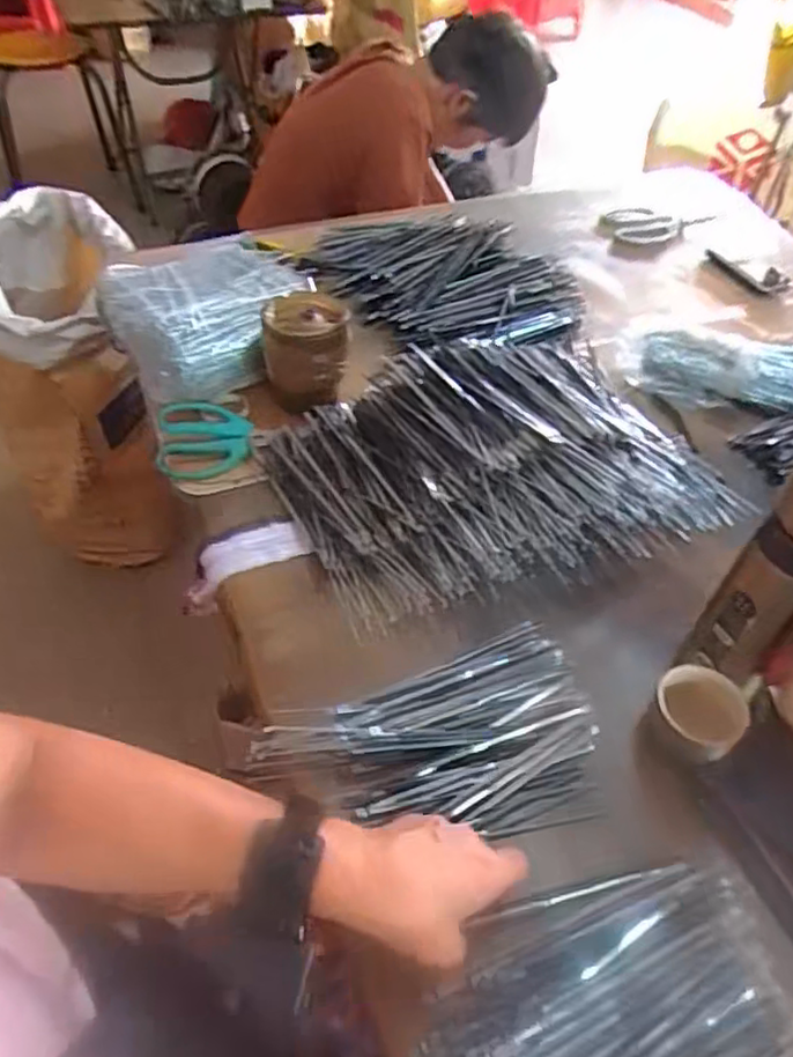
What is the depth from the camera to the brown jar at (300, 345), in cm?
76.6
